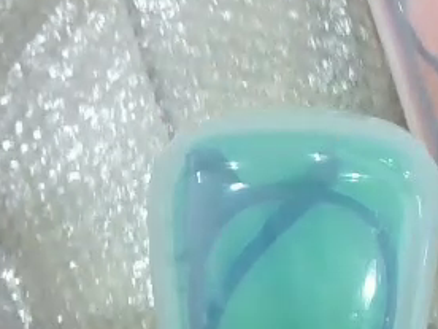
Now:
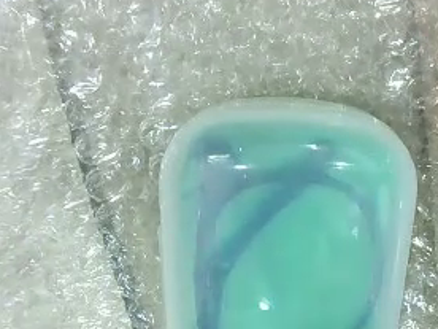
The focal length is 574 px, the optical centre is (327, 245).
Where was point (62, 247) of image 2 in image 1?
[118, 93]
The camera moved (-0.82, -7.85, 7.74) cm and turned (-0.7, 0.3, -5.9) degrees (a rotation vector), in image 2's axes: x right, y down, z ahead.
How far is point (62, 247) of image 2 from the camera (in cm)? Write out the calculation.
In image 1: (118, 93)
Lens distortion: too large to triangulate
Estimated depth ≈ 15.5 cm
